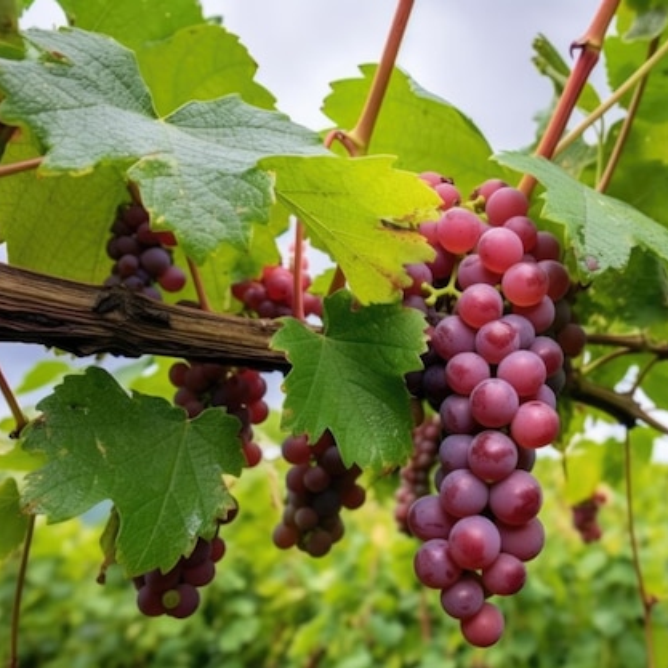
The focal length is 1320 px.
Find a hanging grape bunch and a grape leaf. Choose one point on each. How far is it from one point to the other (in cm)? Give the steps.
Hanging grape bunch: pixel (487, 394), depth: about 55.3 cm
Grape leaf: pixel (132, 466), depth: about 57.6 cm
Offset across the image: about 15.8 cm
Depth offset = 57.6 - 55.3 = 2.3 cm
Distance = sqrt(offset across the image^2 + depth offset^2) = sqrt(15.8^2 + 2.3^2) = 16.0 cm
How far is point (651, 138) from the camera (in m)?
0.855
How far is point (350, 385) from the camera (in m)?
0.583
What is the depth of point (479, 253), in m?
0.593
